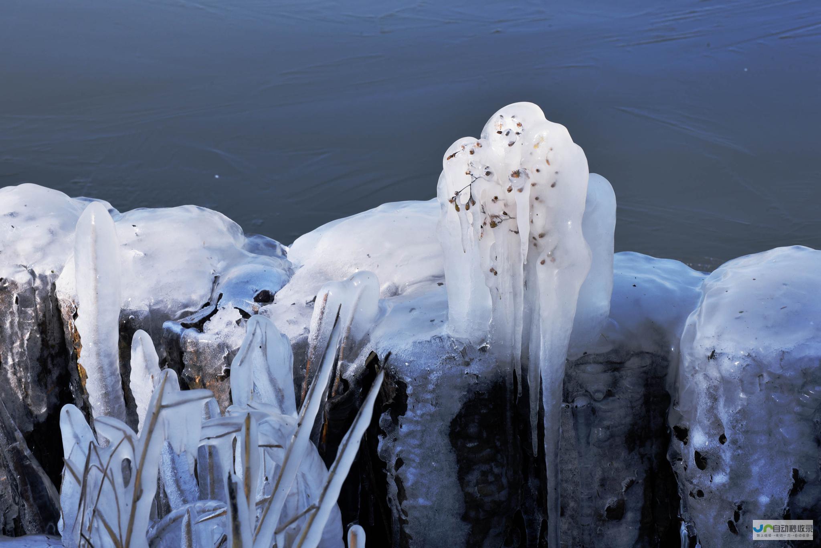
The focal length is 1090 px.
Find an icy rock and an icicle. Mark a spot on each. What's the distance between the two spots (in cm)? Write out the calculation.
Icy rock: at (185, 289), depth ~ 132.6 cm
Icicle: at (98, 309), depth ~ 125.9 cm
Gap in the image plane ~ 8.8 cm
Depth gap = 132.6 - 125.9 = 6.7 cm
Total distance = sqrt(gap in the image plane**2 + depth gap**2) = sqrt(8.8**2 + 6.7**2) = 11.1 cm
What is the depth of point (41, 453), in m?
1.427
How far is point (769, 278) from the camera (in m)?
1.148
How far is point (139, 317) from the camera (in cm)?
131.2
